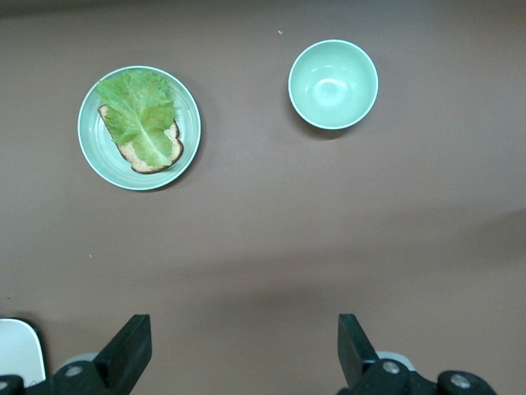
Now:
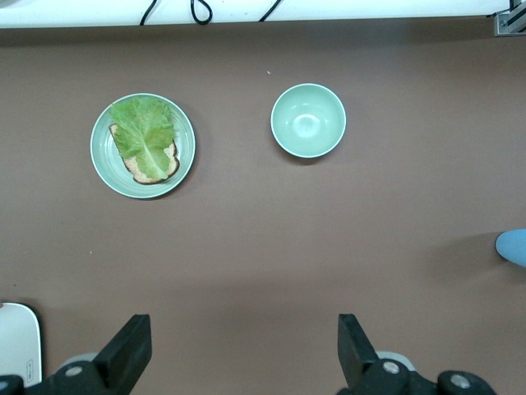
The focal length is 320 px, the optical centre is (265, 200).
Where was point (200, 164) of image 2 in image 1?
[207, 145]
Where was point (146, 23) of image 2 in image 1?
out of view
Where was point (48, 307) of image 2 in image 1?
[47, 320]
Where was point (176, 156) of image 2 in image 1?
[179, 139]
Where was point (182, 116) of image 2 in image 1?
[183, 90]
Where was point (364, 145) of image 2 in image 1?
[398, 111]
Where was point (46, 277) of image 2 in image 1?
[42, 287]
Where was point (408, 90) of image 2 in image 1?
[447, 41]
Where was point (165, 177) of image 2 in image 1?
[169, 163]
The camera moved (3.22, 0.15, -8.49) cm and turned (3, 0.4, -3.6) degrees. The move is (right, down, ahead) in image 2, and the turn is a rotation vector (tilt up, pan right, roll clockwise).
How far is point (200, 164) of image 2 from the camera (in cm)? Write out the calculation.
Same point in image 1: (207, 145)
Lens distortion: small
Corrected for the turn = (207, 145) rotated by (-3, -0.4, 3.6) degrees = (208, 158)
Shift in x = 208 - 200 = 8 px, too small to triangulate
Estimated depth: about 62.3 cm
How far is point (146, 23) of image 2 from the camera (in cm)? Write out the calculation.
Same point in image 1: out of view, so can't triangulate
Estimated depth: about 63.2 cm
